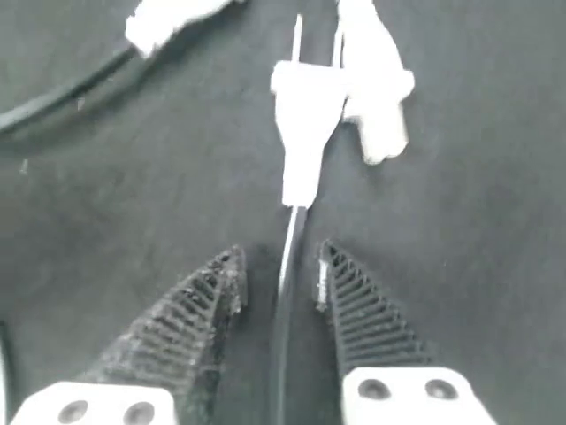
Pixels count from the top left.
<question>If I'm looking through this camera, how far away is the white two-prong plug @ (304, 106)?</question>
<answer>Approximately 0.128 m</answer>
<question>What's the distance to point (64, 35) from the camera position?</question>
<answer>Approximately 0.120 m</answer>
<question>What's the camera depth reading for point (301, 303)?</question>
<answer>Approximately 0.133 m</answer>
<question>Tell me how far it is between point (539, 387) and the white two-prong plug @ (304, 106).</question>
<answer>Approximately 0.131 m</answer>
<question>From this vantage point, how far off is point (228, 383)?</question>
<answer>Approximately 0.130 m</answer>
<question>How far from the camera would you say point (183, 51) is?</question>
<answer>Approximately 0.125 m</answer>
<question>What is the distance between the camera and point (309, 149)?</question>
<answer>Approximately 0.128 m</answer>
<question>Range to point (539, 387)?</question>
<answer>Approximately 0.145 m</answer>
